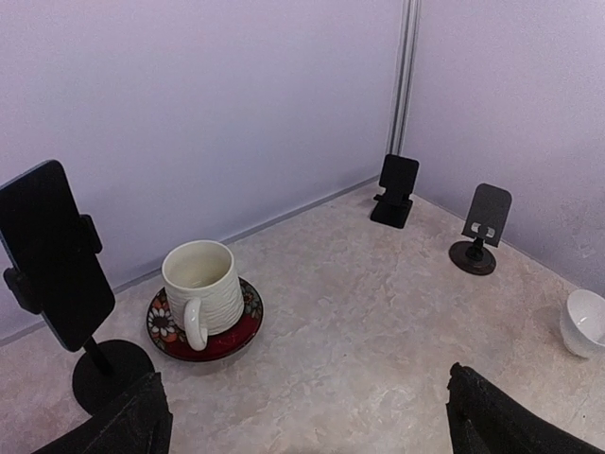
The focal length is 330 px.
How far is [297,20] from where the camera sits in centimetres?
48.7

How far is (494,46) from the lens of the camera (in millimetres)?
536

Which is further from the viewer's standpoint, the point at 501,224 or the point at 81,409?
the point at 501,224

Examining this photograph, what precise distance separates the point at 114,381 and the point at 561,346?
24.58 inches

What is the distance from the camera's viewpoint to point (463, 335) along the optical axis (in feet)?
1.378

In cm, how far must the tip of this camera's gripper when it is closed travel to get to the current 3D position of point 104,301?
24.1

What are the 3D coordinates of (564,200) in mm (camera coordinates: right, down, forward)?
(536, -54, 537)

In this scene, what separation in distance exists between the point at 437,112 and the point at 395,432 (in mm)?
670

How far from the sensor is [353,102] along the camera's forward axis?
666 mm

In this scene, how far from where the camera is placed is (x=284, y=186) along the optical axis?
64.9 cm

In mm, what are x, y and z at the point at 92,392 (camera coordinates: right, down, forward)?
(-246, 192, 301)

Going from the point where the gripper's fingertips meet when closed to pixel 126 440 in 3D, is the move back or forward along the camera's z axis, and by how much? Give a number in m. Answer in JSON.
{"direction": "back", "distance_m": 0.026}

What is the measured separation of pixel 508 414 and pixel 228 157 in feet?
1.728

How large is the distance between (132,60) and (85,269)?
0.283 meters

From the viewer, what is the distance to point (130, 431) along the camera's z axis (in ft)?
0.231

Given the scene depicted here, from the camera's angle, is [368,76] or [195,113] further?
[368,76]

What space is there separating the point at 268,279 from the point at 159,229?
0.194m

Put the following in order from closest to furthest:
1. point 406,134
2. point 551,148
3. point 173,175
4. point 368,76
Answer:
point 173,175 → point 551,148 → point 368,76 → point 406,134

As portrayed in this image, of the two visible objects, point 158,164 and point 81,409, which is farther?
point 158,164

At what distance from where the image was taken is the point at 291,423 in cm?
32.0

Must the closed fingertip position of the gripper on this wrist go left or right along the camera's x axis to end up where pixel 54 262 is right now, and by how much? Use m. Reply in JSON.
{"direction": "left", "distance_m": 0.187}

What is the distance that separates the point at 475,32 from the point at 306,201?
0.525m

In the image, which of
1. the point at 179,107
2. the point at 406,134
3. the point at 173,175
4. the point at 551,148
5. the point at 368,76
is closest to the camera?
the point at 179,107

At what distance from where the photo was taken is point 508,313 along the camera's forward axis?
45.0 cm

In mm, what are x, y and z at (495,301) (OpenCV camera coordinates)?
(313, 120, 473)

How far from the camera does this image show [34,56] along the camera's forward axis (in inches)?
10.51

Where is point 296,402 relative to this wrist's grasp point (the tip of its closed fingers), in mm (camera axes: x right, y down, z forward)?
(-9, 146, 247)
